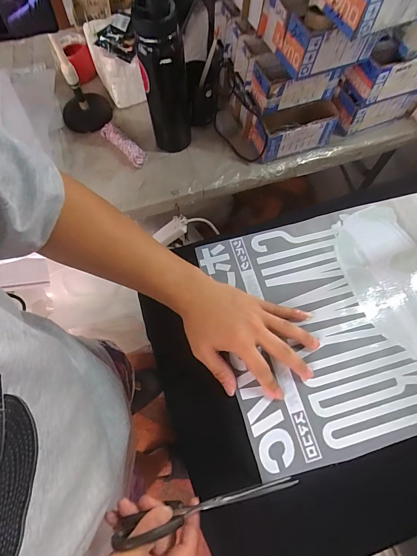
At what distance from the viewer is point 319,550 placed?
1.048 ft

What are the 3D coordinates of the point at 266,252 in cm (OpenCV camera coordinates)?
(8.2, -3.7, 45.1)

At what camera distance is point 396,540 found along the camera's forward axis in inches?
12.89

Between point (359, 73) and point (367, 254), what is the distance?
0.42 meters

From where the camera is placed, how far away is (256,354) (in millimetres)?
360

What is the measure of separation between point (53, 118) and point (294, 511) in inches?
32.92

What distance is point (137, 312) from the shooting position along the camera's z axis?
2.533ft

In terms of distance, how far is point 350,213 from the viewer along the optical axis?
475 mm

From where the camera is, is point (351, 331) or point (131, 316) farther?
point (131, 316)

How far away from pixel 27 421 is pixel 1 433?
2.5 cm

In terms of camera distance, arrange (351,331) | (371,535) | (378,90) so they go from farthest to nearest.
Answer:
(378,90), (351,331), (371,535)

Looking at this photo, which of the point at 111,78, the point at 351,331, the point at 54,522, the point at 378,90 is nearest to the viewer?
the point at 54,522

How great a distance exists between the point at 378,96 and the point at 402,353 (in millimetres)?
520

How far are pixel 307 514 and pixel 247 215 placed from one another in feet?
2.05

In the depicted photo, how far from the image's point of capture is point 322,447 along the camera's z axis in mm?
357

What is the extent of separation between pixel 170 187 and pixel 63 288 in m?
0.46

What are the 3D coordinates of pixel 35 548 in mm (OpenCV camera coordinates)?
(-125, 196, 230)

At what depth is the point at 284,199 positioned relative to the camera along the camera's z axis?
77.8 cm

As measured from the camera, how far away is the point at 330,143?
2.322ft

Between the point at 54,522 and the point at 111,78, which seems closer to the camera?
the point at 54,522

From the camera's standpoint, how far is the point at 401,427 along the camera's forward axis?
1.198ft

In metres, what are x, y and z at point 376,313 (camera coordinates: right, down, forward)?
(0.220, 0.047, 0.417)

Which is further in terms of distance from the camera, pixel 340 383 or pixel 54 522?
pixel 340 383
